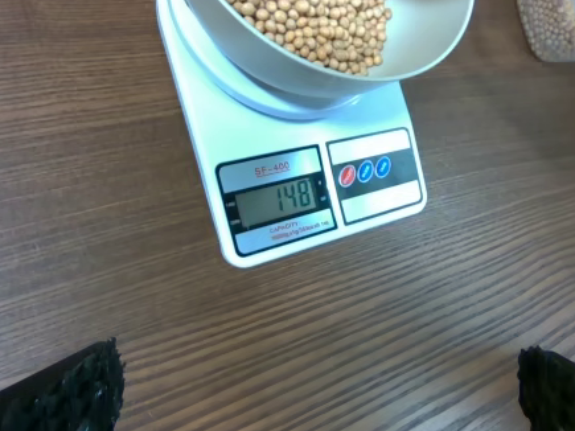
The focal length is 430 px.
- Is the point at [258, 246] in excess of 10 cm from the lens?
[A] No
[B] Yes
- B
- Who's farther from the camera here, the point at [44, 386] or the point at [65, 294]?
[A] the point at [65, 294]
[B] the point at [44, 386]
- A
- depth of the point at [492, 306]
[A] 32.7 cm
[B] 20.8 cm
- A
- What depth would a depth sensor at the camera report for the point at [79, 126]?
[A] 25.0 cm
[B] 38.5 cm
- A
